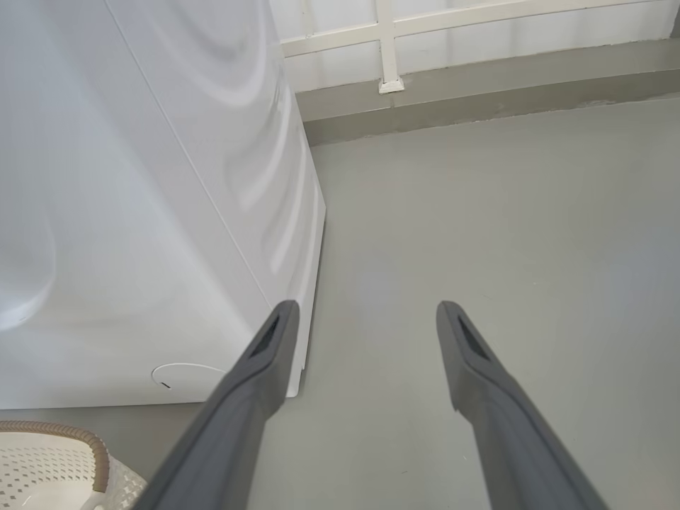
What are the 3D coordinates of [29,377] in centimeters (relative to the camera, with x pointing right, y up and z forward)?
(-39.7, -15.7, 44.3)

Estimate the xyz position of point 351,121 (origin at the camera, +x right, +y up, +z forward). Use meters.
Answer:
(0.030, 0.354, 0.918)

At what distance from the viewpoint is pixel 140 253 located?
0.870 ft

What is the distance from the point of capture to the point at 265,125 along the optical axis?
0.42m

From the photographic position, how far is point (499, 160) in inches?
29.94

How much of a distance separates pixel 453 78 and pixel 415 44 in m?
0.15

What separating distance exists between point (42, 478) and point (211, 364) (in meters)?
0.29

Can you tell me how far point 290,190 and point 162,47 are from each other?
0.27 m

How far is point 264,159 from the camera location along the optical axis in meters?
0.41

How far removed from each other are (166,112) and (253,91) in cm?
18.1

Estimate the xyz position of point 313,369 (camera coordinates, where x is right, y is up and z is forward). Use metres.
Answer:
(-0.039, -0.164, 0.499)

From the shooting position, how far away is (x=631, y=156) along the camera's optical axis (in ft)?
2.21

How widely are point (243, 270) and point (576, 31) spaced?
1142 mm

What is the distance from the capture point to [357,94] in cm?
96.5

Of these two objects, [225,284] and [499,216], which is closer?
[225,284]

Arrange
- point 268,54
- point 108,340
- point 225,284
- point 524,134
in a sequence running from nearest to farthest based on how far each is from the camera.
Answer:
1. point 225,284
2. point 108,340
3. point 268,54
4. point 524,134

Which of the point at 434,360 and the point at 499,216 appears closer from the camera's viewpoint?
the point at 434,360

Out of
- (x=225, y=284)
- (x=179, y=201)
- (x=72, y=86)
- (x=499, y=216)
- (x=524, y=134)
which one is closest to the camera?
(x=72, y=86)

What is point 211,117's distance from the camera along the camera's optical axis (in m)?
0.30

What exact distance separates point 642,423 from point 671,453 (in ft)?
0.12

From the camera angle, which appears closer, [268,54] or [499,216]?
[268,54]

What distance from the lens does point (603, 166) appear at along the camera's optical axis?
67.0 cm

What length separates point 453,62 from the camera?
1.00 meters
